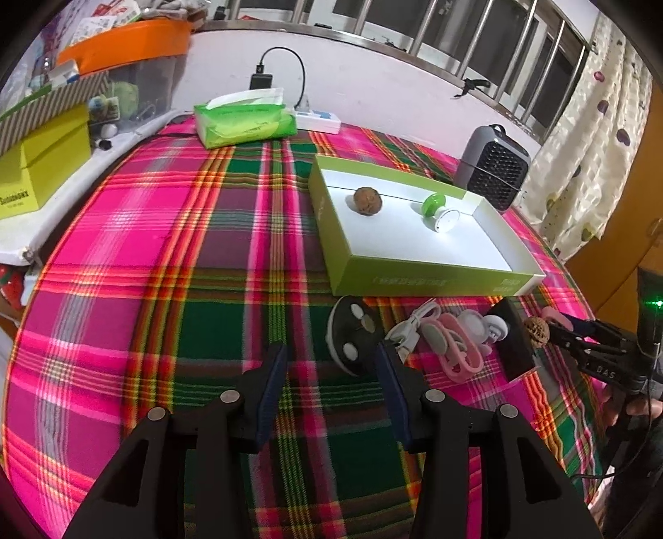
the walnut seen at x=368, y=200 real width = 2.8 centimeters
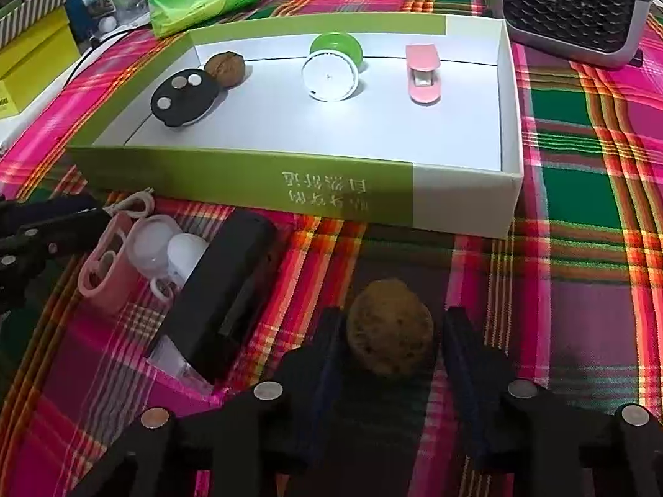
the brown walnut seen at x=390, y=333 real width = 2.5 centimeters
